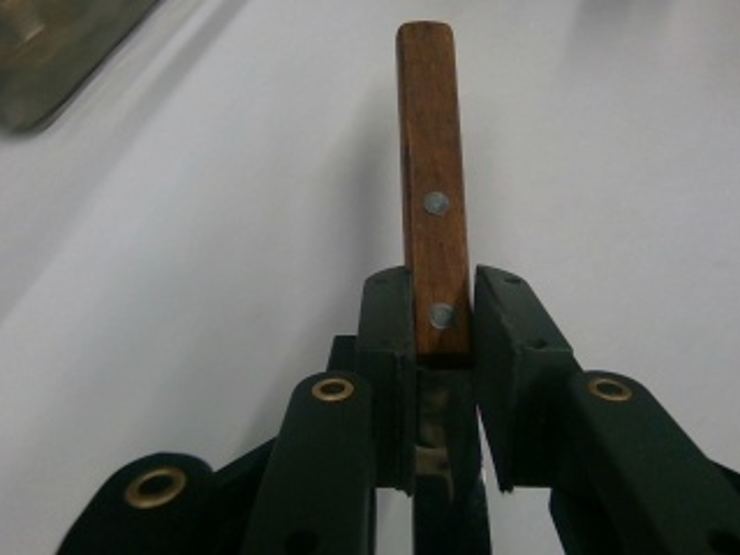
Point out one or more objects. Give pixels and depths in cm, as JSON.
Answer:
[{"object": "brown handle", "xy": [433, 197], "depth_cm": 10.1}]

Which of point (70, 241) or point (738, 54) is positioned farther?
point (738, 54)

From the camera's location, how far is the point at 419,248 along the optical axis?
0.097m

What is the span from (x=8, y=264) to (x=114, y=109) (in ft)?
0.214

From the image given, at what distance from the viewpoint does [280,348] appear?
0.144m

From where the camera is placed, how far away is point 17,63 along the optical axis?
0.159 metres

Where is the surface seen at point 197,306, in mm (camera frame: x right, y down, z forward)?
(-50, 8, 150)

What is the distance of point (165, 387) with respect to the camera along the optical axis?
0.455ft

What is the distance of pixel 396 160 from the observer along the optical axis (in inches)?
6.92

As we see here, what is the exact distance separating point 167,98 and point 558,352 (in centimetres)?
17.2

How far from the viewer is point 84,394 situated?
13.8 centimetres

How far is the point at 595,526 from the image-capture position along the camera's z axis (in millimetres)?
61

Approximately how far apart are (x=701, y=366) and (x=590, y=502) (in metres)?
0.107

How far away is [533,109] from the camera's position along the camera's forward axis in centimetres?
18.9

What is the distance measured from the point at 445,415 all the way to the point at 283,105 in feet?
0.459

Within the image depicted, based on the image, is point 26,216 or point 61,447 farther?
point 26,216

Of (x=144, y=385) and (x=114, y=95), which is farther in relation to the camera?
(x=114, y=95)

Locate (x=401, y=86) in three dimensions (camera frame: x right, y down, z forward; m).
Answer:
(0.007, -0.044, 0.117)
